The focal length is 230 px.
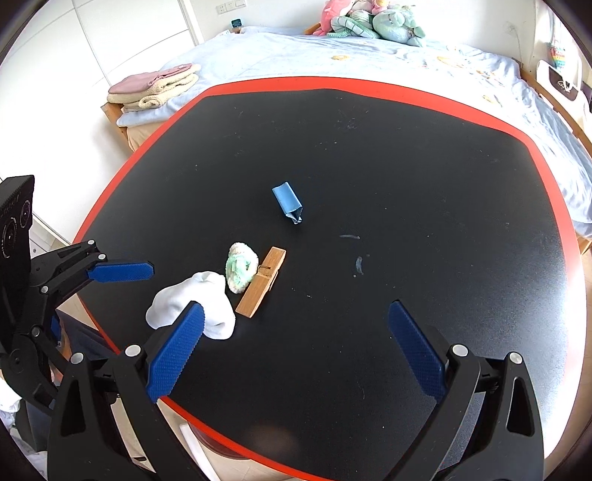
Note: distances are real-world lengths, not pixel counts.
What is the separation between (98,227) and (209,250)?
22.8 cm

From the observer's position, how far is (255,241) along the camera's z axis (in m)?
0.191

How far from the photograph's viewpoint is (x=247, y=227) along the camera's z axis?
0.199 metres

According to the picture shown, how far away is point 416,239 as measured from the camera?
0.168 metres

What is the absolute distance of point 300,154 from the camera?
0.784ft

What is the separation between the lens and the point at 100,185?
1.020 metres

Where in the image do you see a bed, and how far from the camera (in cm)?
(407, 65), 53.0 cm

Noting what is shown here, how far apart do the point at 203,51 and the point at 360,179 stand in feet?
3.720

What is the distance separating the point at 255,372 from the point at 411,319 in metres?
0.108

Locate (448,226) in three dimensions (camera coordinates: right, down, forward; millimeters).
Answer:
(133, -12, 168)

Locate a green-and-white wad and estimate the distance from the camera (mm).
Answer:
(241, 266), 162 mm

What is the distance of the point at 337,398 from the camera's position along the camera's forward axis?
0.396ft

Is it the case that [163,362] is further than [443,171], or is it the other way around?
[443,171]

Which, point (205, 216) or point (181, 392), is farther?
point (205, 216)

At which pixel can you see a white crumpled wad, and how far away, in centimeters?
(211, 297), 13.5 centimeters

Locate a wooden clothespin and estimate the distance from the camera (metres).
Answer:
(262, 283), 0.159 metres

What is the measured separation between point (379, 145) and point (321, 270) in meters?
0.161

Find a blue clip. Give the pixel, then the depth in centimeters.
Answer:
(288, 201), 18.3 centimeters

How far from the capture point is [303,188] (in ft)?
0.699

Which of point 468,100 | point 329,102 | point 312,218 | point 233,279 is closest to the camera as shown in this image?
point 233,279

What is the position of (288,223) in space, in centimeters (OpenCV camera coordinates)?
(-0.7, -1.5, 19.5)

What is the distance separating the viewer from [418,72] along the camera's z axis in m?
0.489
